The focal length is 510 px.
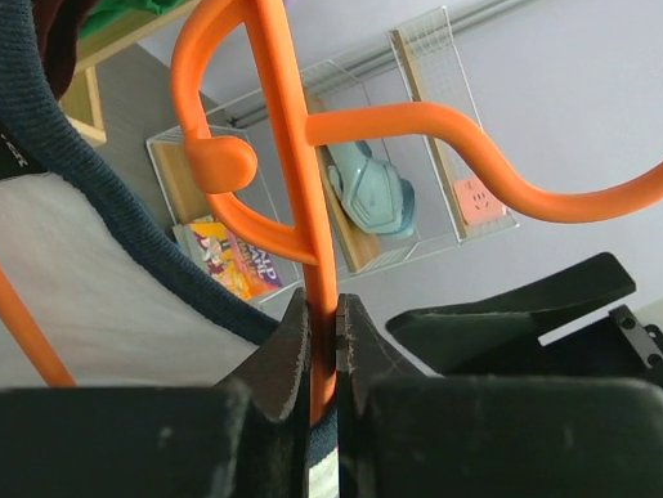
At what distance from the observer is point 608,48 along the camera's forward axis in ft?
2.819

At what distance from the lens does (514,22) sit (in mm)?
908

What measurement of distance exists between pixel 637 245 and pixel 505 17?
469 millimetres

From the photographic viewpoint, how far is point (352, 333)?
0.110 metres

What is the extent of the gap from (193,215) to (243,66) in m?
0.321

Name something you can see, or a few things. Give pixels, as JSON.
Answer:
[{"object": "orange hanger", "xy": [292, 178]}]

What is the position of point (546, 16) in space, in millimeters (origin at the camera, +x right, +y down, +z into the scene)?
(389, -421, 894)

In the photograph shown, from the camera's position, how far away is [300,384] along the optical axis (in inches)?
3.32

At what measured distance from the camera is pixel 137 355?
17.6cm

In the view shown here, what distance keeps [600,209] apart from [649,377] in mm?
136

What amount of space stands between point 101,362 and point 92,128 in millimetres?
512

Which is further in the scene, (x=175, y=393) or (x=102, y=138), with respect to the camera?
(x=102, y=138)

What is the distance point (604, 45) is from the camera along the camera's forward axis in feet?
2.826

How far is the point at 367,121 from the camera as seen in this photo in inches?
4.06

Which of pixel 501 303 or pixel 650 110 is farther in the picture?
pixel 650 110

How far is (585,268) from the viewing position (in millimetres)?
231

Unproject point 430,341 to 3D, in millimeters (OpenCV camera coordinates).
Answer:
(41, 38, 209)
